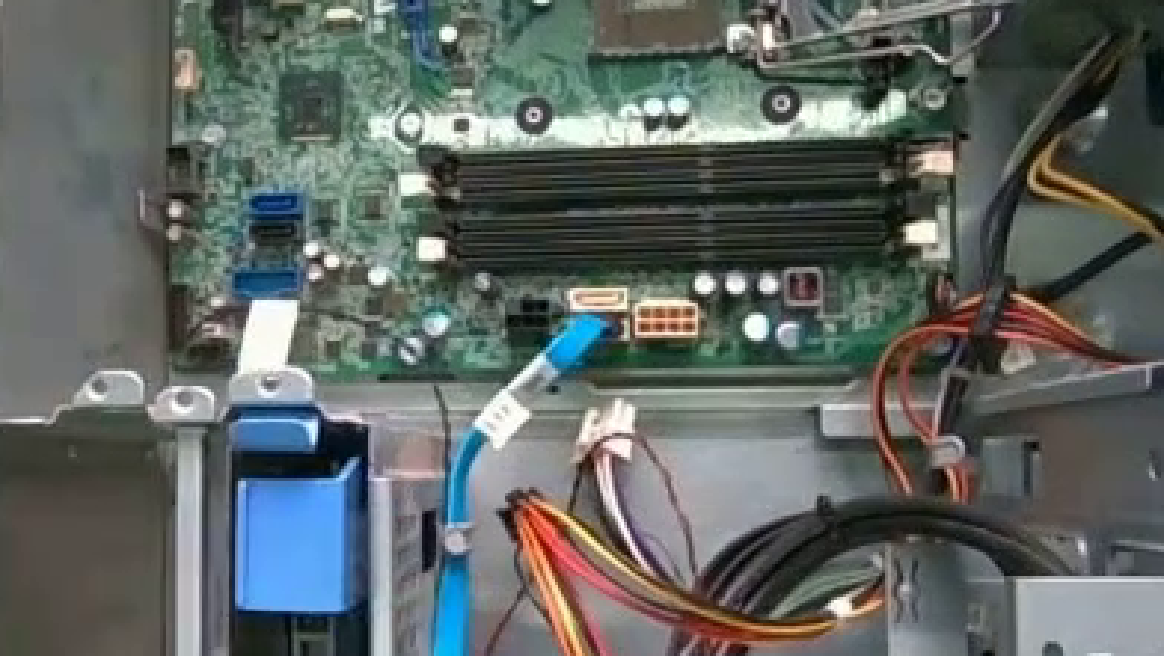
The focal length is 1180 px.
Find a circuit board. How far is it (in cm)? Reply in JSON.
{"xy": [524, 60], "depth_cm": 37.1}
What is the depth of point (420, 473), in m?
0.29
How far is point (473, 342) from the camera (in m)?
0.37
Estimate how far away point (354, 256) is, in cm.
37.6
